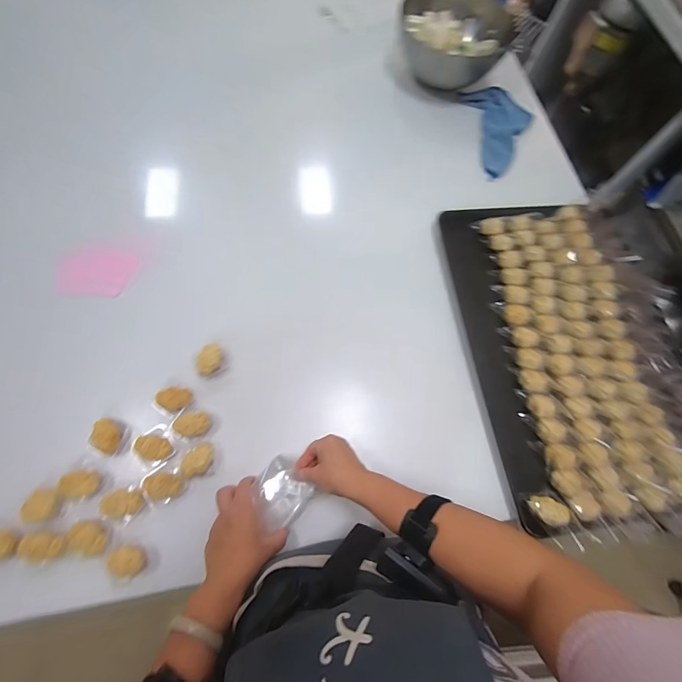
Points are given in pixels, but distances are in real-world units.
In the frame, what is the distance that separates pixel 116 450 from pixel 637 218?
176.9 centimetres

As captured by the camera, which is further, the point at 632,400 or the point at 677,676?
the point at 632,400

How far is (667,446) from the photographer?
56.6cm

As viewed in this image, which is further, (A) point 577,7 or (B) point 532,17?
(B) point 532,17

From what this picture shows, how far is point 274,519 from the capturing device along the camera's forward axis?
49.2 centimetres

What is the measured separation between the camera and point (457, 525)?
13.79 inches

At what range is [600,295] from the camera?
2.132 ft

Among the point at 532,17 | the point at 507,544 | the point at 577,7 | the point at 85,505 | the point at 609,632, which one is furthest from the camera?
the point at 532,17

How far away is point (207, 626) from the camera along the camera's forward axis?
0.361 m

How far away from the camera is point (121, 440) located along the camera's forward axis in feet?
1.719

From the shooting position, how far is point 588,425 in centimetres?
57.0

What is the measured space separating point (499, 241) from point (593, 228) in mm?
216

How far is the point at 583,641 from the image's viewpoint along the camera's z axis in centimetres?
21.9

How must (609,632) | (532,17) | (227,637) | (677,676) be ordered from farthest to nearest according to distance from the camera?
(532,17) → (227,637) → (609,632) → (677,676)

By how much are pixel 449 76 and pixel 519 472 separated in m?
0.943

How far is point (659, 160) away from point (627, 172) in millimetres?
113

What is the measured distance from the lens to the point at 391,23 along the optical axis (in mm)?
963

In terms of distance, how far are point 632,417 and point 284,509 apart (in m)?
0.608

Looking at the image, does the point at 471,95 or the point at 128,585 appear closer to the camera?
the point at 128,585

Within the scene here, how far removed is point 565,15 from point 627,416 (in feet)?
6.276

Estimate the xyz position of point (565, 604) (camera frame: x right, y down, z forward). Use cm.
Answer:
(17.9, 21.0, 27.4)

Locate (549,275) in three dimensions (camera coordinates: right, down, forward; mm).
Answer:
(423, -132, 695)

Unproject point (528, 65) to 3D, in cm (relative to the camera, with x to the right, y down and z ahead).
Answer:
(95.3, -140.2, 174.6)
